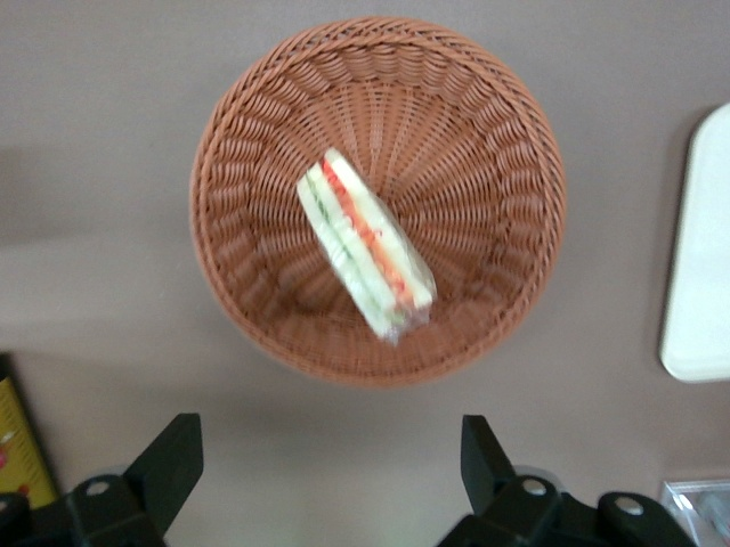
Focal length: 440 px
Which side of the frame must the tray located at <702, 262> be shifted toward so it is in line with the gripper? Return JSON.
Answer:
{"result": "left"}
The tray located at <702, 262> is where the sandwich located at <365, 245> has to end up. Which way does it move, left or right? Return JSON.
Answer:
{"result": "right"}
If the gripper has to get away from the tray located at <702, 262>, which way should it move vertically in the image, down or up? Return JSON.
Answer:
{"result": "down"}
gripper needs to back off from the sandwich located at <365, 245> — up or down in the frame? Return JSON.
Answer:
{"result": "down"}
